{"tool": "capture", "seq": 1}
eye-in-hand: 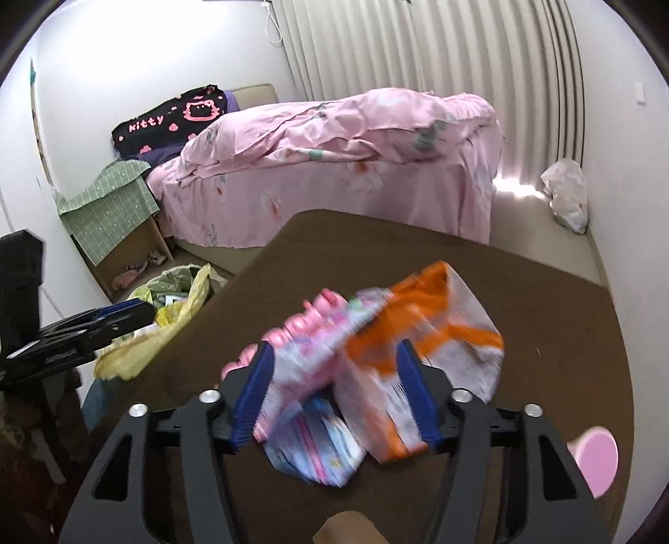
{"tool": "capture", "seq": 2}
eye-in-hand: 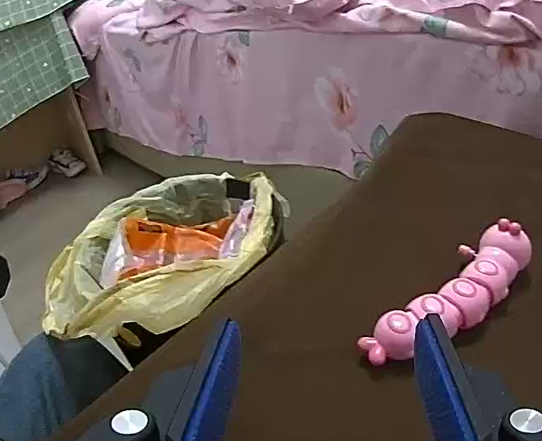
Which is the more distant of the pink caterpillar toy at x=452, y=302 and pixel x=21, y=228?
pixel x=21, y=228

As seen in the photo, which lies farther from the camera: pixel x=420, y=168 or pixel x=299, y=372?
pixel x=420, y=168

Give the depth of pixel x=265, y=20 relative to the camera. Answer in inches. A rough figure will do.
33

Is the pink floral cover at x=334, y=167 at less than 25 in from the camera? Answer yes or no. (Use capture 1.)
yes

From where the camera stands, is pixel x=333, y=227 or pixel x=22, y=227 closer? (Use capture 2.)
pixel x=333, y=227

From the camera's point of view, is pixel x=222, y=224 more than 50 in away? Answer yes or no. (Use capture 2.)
no

